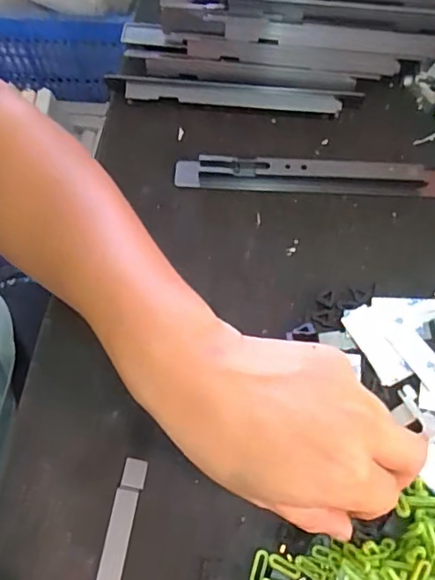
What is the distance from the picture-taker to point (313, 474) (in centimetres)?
22.8

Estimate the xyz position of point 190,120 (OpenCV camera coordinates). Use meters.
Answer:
(-0.022, -0.138, 0.427)

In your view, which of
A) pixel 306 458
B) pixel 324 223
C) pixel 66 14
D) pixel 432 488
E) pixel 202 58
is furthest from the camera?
pixel 66 14

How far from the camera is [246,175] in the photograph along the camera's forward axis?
401mm

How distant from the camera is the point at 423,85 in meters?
0.436

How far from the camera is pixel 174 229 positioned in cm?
39.8

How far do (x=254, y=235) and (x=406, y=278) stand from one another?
114 mm

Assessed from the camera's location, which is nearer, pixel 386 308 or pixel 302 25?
pixel 386 308

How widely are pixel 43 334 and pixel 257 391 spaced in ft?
0.592

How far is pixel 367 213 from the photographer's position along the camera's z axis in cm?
39.8

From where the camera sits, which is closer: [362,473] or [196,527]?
[362,473]

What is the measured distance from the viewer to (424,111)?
43.7 centimetres

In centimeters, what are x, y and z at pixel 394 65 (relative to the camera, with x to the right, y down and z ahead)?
(14.5, -18.3, 42.7)

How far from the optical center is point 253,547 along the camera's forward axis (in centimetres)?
30.5

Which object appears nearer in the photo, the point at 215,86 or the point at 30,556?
the point at 30,556

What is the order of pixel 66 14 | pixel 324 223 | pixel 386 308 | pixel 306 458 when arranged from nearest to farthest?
pixel 306 458 → pixel 386 308 → pixel 324 223 → pixel 66 14

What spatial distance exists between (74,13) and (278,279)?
0.667 m

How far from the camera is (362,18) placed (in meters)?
0.416

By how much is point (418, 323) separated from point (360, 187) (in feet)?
0.384

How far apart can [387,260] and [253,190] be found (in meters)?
0.115

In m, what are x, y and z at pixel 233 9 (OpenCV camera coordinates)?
(0.013, -0.225, 0.422)

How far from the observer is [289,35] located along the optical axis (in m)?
0.425

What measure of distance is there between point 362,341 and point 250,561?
152mm
